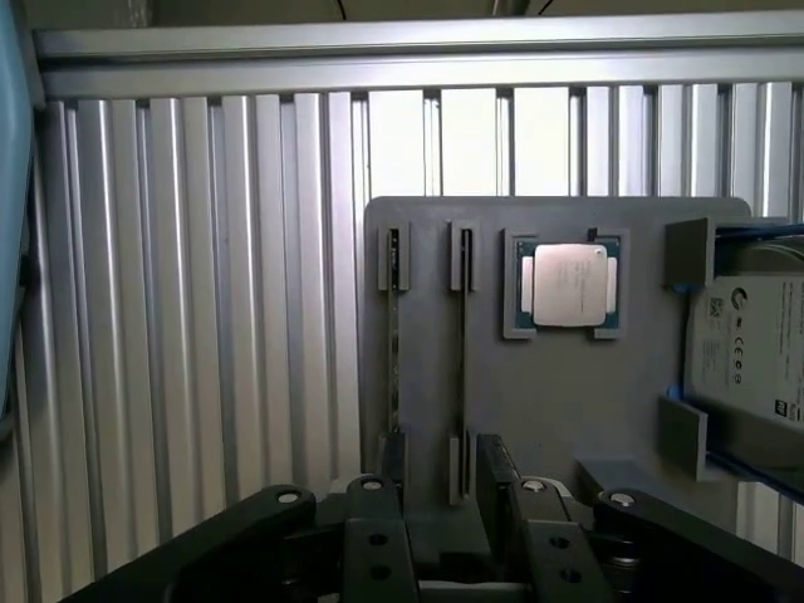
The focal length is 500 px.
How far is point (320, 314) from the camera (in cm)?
27.7
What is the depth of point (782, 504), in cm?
28.0
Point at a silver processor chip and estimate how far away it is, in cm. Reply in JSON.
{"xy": [570, 270], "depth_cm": 25.1}
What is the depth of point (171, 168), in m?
0.28
